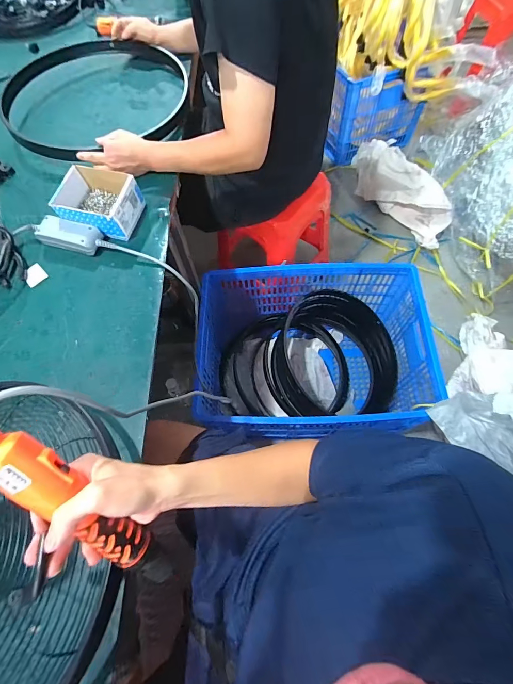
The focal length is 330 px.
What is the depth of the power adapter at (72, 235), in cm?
64.9
